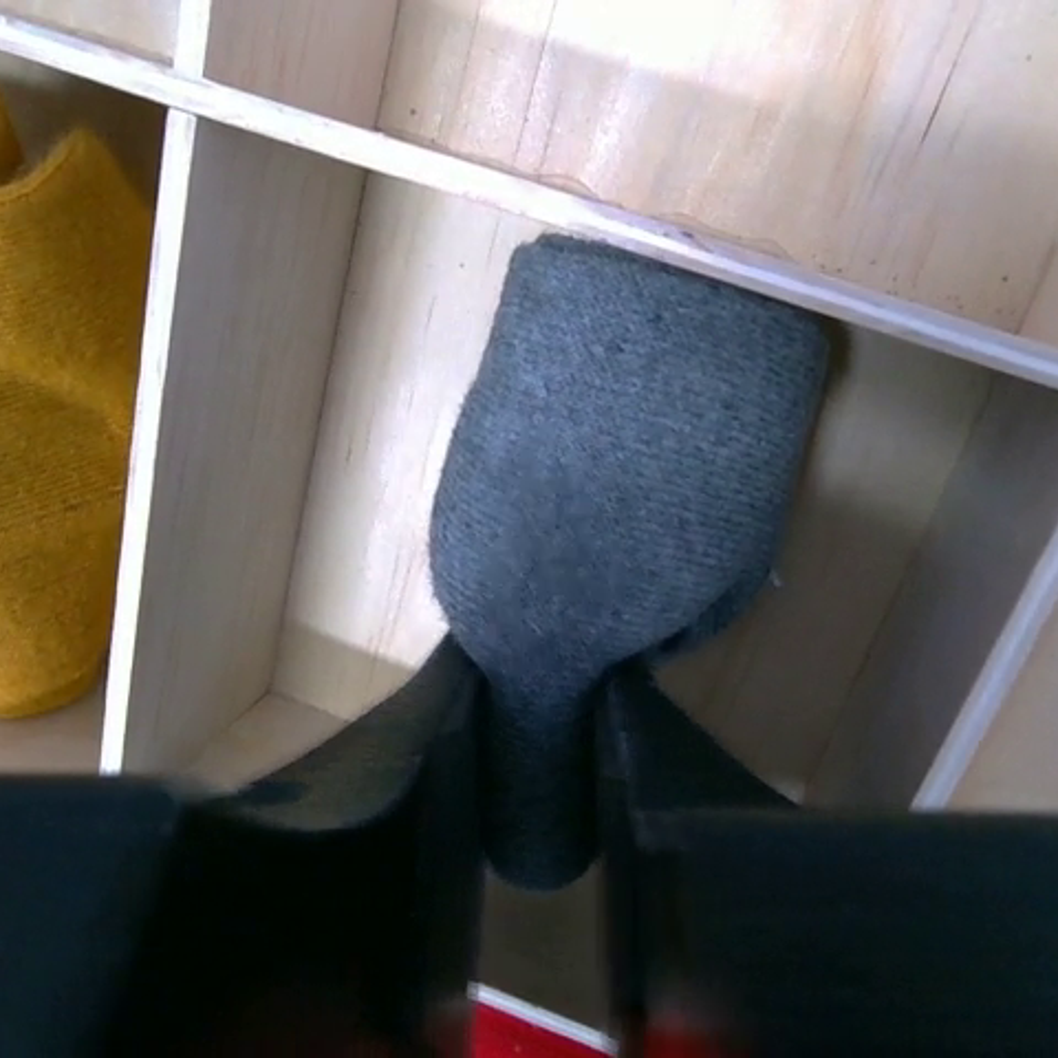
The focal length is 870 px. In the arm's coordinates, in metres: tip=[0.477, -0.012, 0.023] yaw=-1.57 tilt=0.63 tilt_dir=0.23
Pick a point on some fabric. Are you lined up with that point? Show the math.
Fabric: pixel (14, 270)
Going straight down, the gripper lands at: (553, 637)
Offset right in the picture ≈ -0.061 m
Offset up in the picture ≈ 0.060 m
Picture right, in the arm's axes = (cos(yaw), sin(yaw)) = (cos(-1.57), sin(-1.57)) = (0.001, -1.000)
Picture up, in the arm's axes = (-sin(yaw), cos(yaw)) = (1.000, 0.001)
Move = offset right * picture right + offset up * picture up = -0.061 * (0.001, -1.000) + 0.060 * (1.000, 0.001) = (0.060, 0.061) m
Target = tip + move = (0.477, -0.012) + (0.060, 0.061) = (0.537, 0.049) m
Distance to move = sqrt(0.060^2 + 0.061^2) = 0.086 m
Lined up (within 0.02 m)? 0.086 >= 0.02, so no
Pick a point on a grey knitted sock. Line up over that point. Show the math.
Grey knitted sock: pixel (613, 501)
Going straight down, the gripper lands at: (553, 637)
Offset right in the picture ≈ 0.015 m
Offset up in the picture ≈ 0.032 m
Picture right, in the arm's axes = (cos(yaw), sin(yaw)) = (cos(-1.57), sin(-1.57)) = (0.001, -1.000)
Picture up, in the arm's axes = (-sin(yaw), cos(yaw)) = (1.000, 0.001)
Move = offset right * picture right + offset up * picture up = 0.015 * (0.001, -1.000) + 0.032 * (1.000, 0.001) = (0.032, -0.015) m
Target = tip + move = (0.477, -0.012) + (0.032, -0.015) = (0.509, -0.027) m
Distance to move = sqrt(0.032^2 + (-0.015)^2) = 0.035 m
Lined up before the move (within 0.02 m)? 0.035 >= 0.02, so no
